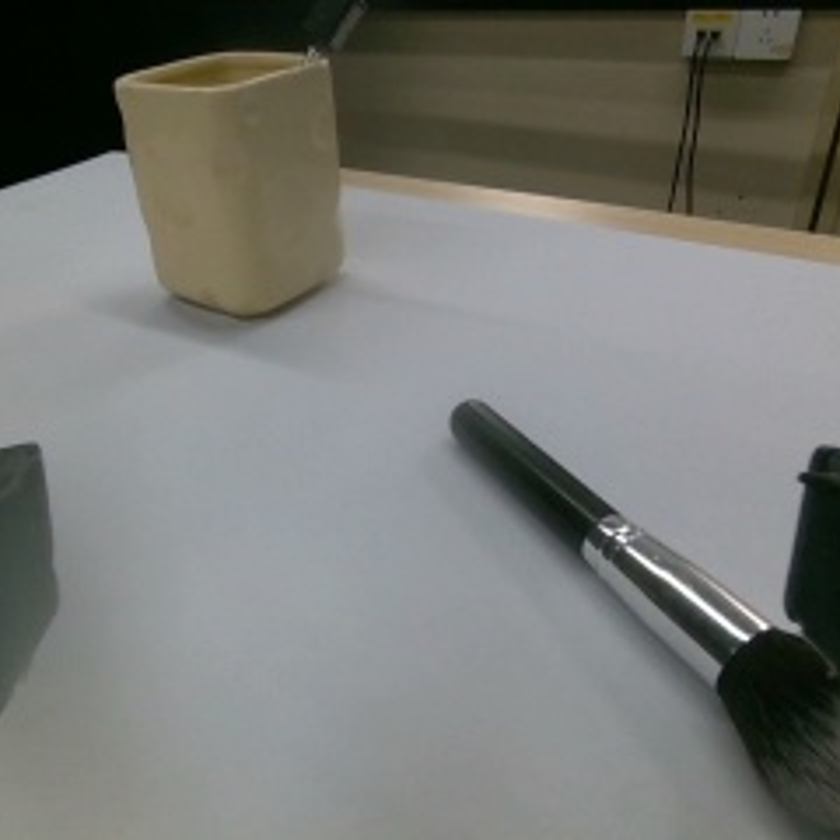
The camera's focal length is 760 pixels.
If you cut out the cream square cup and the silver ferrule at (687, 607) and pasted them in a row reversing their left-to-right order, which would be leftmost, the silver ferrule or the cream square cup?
the silver ferrule
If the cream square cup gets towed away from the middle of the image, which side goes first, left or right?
left
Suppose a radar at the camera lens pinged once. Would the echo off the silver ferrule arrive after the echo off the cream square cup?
no
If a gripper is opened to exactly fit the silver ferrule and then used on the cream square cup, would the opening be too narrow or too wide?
too narrow
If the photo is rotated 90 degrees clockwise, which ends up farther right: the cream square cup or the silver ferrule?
the cream square cup
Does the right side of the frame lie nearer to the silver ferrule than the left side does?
yes
